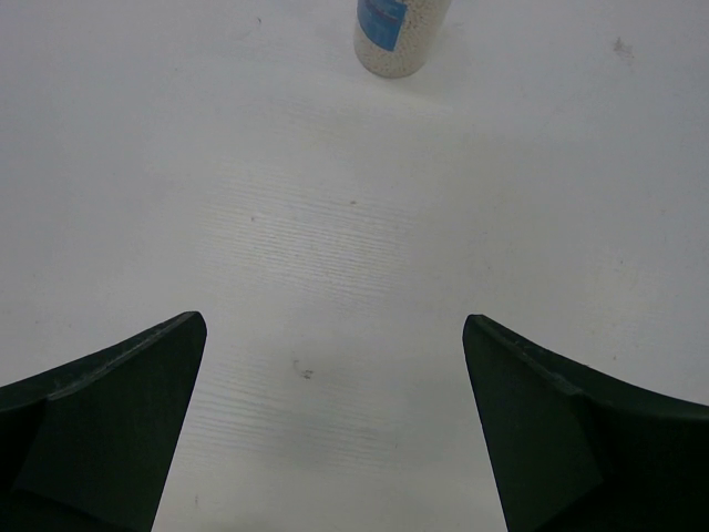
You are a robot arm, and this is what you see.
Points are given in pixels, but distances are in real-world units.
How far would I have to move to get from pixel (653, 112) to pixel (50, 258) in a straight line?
0.472 m
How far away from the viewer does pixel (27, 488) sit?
0.068 m
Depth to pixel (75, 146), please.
0.314 m
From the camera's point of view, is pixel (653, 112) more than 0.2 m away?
yes
